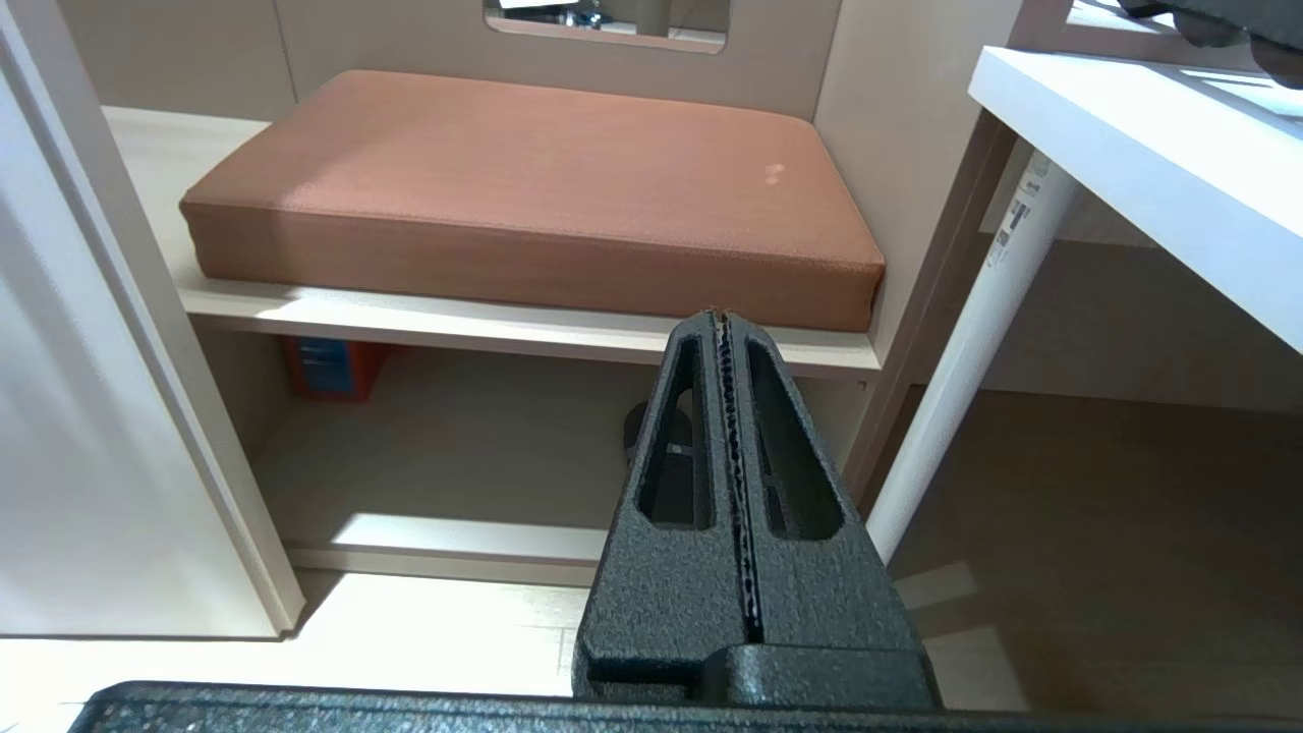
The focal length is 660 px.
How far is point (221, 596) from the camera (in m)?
0.73
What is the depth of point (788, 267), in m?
0.63
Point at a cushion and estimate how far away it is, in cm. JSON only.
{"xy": [529, 193], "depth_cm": 65.2}
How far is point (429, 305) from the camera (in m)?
0.64
